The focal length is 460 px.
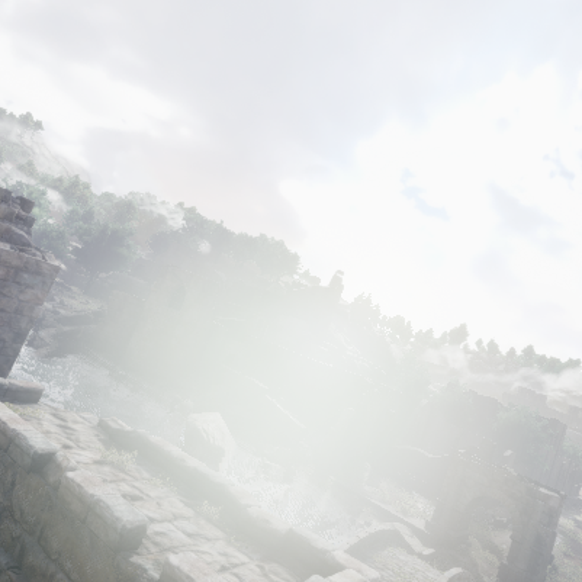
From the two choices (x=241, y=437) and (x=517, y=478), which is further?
(x=241, y=437)

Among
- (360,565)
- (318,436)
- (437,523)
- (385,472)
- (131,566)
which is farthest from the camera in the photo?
(318,436)

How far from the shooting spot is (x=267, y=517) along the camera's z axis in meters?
6.74

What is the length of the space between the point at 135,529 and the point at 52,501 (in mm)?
1481

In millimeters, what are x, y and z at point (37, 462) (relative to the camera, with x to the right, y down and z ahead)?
(-3331, 2340, 6703)

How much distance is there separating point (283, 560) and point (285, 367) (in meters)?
50.9

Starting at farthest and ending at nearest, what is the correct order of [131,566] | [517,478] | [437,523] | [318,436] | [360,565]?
[318,436], [437,523], [517,478], [360,565], [131,566]

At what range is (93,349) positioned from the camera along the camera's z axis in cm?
5353

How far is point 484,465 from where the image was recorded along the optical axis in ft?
101

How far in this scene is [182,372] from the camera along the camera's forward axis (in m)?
50.8

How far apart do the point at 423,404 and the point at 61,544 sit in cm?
5073

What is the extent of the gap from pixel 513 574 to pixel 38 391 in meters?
30.2

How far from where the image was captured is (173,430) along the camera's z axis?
38554mm

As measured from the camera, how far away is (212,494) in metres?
7.59

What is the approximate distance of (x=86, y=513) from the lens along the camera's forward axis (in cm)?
578

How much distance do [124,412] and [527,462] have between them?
55979mm

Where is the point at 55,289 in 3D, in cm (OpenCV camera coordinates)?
(-3265, 28, 7214)

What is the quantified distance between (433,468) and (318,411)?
14582 mm

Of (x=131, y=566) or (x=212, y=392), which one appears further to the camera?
(x=212, y=392)

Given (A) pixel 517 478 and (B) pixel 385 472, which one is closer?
(A) pixel 517 478

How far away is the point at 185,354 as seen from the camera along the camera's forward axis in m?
50.3

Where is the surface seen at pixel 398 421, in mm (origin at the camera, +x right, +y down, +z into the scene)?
(13710, 16684, 56257)

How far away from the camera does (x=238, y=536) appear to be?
6462 mm
